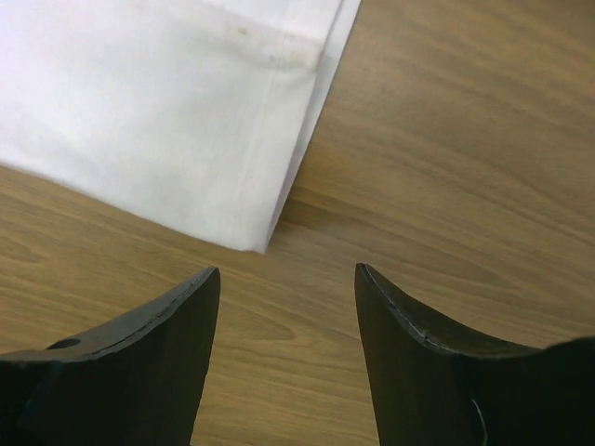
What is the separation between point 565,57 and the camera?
166 mm

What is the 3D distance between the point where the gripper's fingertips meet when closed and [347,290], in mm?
73

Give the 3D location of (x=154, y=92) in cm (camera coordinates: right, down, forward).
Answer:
(-6.7, -6.2, 17.0)

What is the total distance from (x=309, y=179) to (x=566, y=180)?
0.13m

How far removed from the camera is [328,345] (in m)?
0.23

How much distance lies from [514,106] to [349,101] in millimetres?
80

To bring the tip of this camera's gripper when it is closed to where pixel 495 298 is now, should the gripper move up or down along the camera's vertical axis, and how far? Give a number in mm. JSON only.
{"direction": "down", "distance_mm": 24}

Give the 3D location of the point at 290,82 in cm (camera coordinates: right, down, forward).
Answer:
(-0.4, -6.6, 16.9)

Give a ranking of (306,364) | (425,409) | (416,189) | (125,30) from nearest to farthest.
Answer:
1. (425,409)
2. (125,30)
3. (416,189)
4. (306,364)

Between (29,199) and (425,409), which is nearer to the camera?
(425,409)

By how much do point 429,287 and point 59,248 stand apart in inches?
8.23

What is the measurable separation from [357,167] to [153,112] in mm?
102

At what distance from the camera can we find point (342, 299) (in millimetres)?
215

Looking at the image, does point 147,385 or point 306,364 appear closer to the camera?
point 147,385

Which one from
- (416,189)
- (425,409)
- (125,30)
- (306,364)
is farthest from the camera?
(306,364)

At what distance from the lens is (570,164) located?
185 mm

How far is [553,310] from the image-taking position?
219 mm

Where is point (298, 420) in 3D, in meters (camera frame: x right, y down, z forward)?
(0.000, 0.134, 0.251)

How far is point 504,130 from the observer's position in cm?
17.9

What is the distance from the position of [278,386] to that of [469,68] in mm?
213

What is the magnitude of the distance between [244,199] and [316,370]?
0.399ft

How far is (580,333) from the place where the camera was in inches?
8.87

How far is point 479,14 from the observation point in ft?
0.52

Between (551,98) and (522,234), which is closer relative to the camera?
(551,98)

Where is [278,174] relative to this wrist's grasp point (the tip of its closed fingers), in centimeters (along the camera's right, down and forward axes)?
(-0.5, -4.5, 3.6)

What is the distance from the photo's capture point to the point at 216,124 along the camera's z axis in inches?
6.92

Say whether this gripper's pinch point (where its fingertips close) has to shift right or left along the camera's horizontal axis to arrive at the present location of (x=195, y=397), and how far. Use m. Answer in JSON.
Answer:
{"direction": "left", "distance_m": 0.027}
